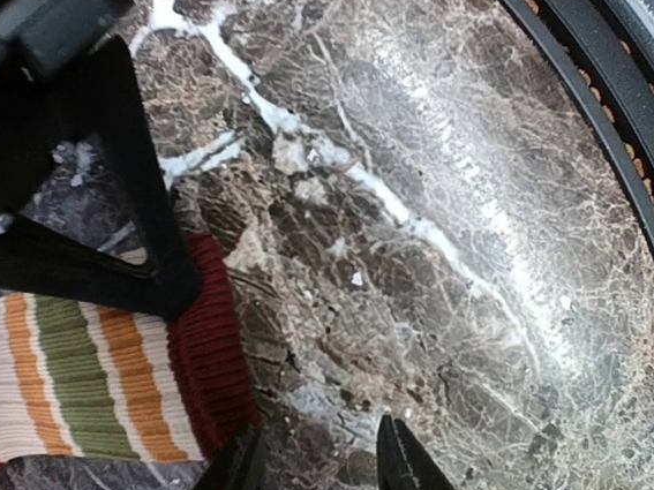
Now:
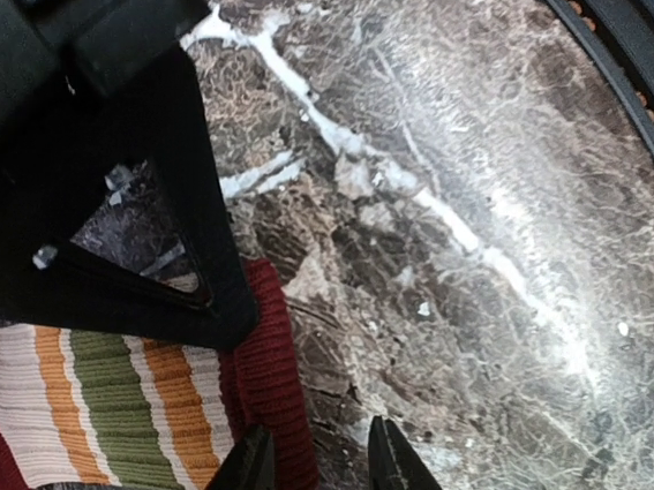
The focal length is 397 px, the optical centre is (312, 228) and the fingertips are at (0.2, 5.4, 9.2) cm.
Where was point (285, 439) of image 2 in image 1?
[228, 402]
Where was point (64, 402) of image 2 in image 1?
[30, 375]
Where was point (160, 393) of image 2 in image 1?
[115, 362]
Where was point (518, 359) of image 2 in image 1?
[454, 329]
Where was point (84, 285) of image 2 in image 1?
[34, 249]
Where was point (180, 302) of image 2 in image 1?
[127, 272]
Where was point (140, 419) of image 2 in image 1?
[97, 388]
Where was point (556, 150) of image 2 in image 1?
[491, 125]
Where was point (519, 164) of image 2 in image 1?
[452, 139]
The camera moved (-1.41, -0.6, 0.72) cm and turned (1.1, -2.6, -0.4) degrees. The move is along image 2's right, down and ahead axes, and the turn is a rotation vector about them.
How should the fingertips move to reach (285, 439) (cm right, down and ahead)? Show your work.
Same point in image 1: (228, 402)
Lens distortion: too large to triangulate
Depth ≈ 10.5 cm
Right of the camera ≈ -0.8 cm
Down from the camera ≈ 6.2 cm
Offset = (right, down, depth) - fingertips = (-0.8, 6.2, 10.5) - (0.2, 5.4, 9.2) = (-1.0, 0.8, 1.3) cm
Is that point where the fingertips would close? maybe
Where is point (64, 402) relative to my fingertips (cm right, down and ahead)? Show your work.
Same point in image 1: (30, 375)
Lens distortion: too large to triangulate
Depth ≈ 12.6 cm
Right of the camera ≈ -9.9 cm
Down from the camera ≈ 7.0 cm
Offset = (right, down, depth) - fingertips = (-9.9, 7.0, 12.6) - (0.2, 5.4, 9.2) = (-10.1, 1.6, 3.4) cm
Is that point where the fingertips would close? no
